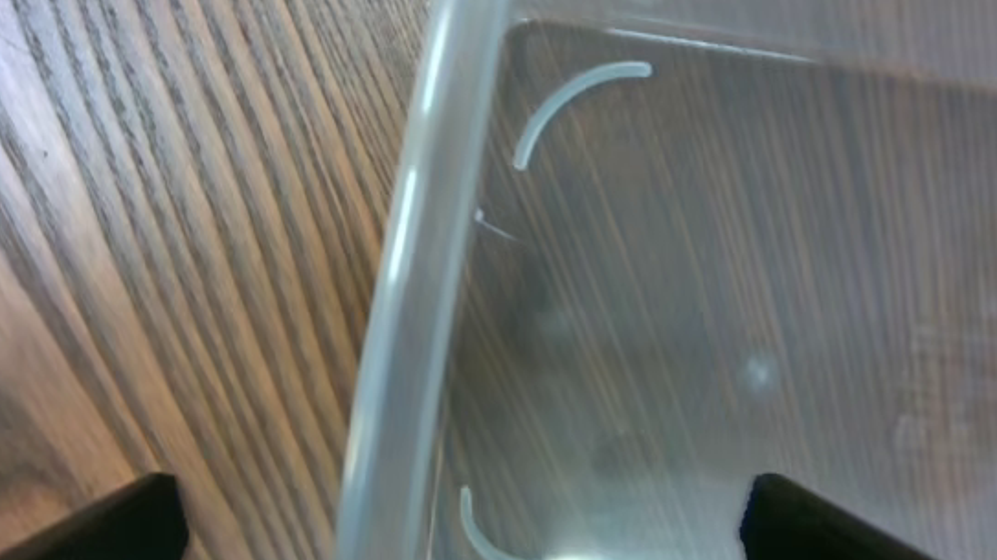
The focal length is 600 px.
### How far are you from the container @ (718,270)? Measure from the fingertips. Report lengths in centimeters. Number only.
9.9

